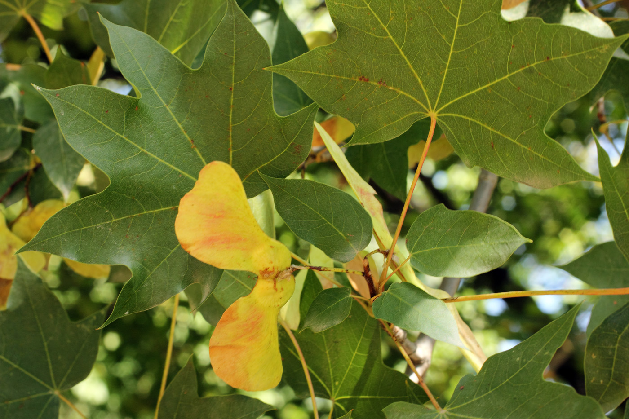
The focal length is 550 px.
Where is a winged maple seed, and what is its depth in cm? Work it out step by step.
Location: (239, 249)
Edge pixels: (210, 163), (263, 389)
Span in pixels = √((263 − 210)² + (389 − 163)²) = 232 px
Actual span ≈ 5.2 cm
Distance from the camera = focal length × actual span ÷ span in pixels = 550 × 5.2 ÷ 232 = 12.3 cm
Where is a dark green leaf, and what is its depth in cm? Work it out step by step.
Location: (347, 367)
Edge pixels: (280, 334), (424, 400)
Span in pixels = √((424 − 280)² + (400 − 334)²) = 158 px
Actual span ≈ 4.7 cm
Distance from the camera = focal length × actual span ÷ span in pixels = 550 × 4.7 ÷ 158 = 16.4 cm
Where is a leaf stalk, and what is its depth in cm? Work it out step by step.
Location: (406, 204)
Edge pixels: (380, 290), (435, 116)
Span in pixels = √((435 − 380)² + (290 − 116)²) = 182 px
Actual span ≈ 4.7 cm
Distance from the camera = focal length × actual span ÷ span in pixels = 550 × 4.7 ÷ 182 = 14.2 cm
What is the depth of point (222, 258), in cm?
12.0
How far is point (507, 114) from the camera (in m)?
0.140
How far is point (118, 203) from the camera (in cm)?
14.4
